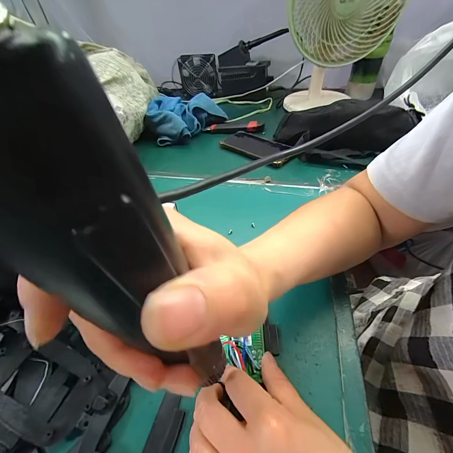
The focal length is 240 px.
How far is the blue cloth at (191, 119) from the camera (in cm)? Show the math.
Endpoints: (144, 119), (227, 119)
Actual size ≈ 21.9 cm
Size in pixels = 227 − 144 = 83 px
Distance from the camera = focal length × actual size ÷ size in pixels = 240 × 21.9 ÷ 83 = 63.3 cm
